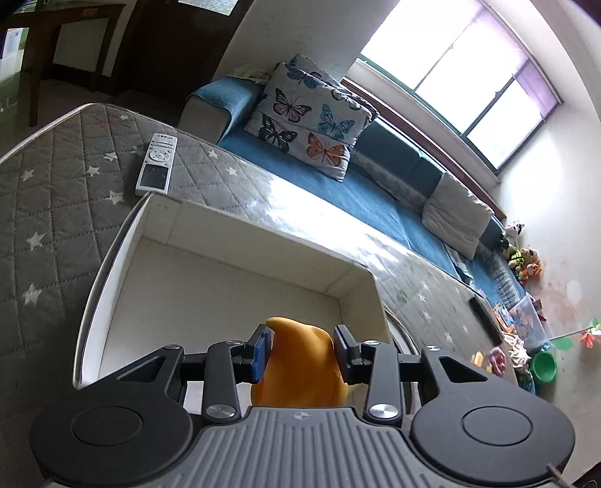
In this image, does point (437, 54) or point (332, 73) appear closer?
point (332, 73)

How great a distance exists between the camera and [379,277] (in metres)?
0.489

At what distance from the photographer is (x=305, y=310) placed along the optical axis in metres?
0.344

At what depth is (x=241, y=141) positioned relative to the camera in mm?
1221

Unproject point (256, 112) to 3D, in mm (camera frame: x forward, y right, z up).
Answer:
(1319, -246, 812)

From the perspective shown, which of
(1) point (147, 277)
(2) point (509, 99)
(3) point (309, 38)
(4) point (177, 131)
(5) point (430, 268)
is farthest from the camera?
(2) point (509, 99)

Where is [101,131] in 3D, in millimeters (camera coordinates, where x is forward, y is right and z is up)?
(342, -342, 225)

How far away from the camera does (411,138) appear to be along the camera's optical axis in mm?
1844

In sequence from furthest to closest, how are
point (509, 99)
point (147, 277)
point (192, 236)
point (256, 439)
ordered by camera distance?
1. point (509, 99)
2. point (192, 236)
3. point (147, 277)
4. point (256, 439)

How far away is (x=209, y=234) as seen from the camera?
0.280 m

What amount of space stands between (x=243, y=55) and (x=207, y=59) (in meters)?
0.318

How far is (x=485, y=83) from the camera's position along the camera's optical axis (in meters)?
1.876

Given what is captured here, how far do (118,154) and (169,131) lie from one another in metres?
0.127

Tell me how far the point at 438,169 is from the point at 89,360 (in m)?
2.124

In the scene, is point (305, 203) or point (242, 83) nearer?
point (305, 203)

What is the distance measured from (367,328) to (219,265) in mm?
189

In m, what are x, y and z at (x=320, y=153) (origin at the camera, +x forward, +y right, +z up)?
(1.431, 0.093, 0.599)

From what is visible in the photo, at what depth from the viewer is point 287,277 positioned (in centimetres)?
34.5

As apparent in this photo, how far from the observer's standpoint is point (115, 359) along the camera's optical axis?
0.189 m

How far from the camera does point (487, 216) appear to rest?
183.9cm

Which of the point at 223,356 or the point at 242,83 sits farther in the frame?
the point at 242,83

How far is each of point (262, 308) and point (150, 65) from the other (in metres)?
2.262

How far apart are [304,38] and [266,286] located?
176.5 cm
